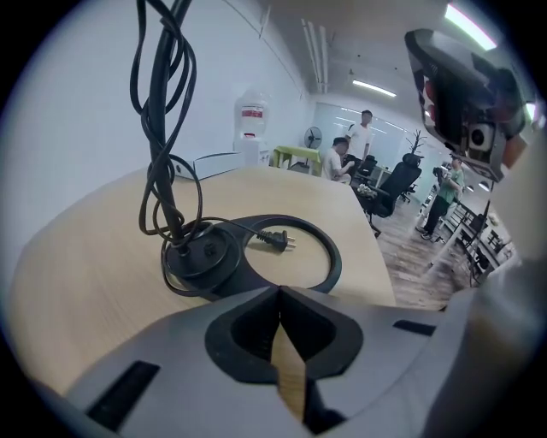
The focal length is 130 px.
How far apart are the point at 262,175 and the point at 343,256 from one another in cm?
36.7

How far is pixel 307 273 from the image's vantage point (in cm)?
15.0

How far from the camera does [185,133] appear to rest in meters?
0.660

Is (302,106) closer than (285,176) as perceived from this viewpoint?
No

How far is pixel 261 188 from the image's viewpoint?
342 mm

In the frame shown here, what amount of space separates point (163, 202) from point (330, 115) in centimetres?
517.2

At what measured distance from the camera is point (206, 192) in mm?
289

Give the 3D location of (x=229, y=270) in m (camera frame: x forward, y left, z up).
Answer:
(0.119, 0.047, -0.049)

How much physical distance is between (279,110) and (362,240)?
2.479 meters

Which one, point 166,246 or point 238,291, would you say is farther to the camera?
point 166,246

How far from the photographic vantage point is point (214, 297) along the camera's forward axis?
0.103 m

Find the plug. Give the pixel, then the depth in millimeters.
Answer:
(278, 242), 166 millimeters

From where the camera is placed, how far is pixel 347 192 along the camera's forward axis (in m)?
0.419

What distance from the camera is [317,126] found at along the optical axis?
12.225ft

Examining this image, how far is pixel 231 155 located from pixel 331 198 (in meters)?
0.372

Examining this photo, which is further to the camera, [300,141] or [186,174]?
[300,141]

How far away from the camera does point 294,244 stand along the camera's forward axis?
188 mm

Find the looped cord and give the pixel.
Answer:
[162,111]

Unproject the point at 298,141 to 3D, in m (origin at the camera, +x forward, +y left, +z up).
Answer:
(3.396, -0.660, 2.346)
